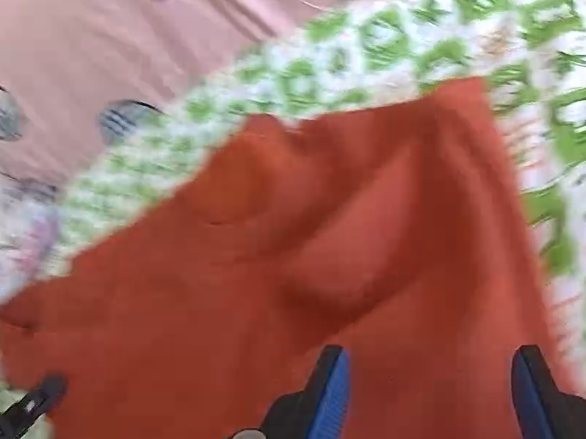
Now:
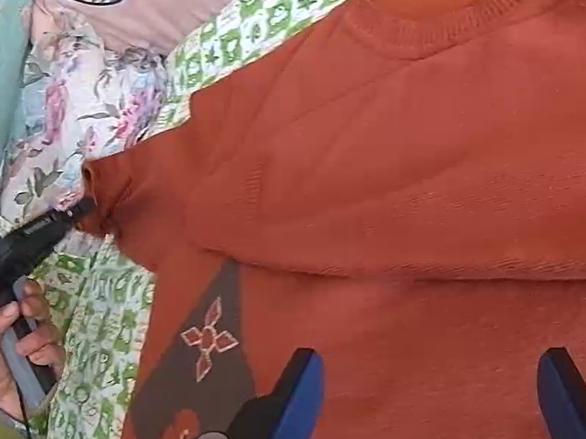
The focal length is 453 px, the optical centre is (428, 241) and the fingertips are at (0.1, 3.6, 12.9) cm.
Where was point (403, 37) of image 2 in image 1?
[213, 239]
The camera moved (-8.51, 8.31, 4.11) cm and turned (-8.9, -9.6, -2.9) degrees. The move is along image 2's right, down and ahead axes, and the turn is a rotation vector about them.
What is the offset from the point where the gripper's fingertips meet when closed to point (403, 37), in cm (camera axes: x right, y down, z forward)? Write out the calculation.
In image 1: (213, 239)
Lens distortion: too large to triangulate
Depth by eye ≈ 27.9 cm
Right of the camera ≈ -1.7 cm
Down from the camera ≈ -13.5 cm
From the fingertips = (right, down, depth) - fingertips = (-1.7, -13.5, 27.9) - (0.1, 3.6, 12.9) = (-1.8, -17.1, 15.0) cm
Between the fingers? no
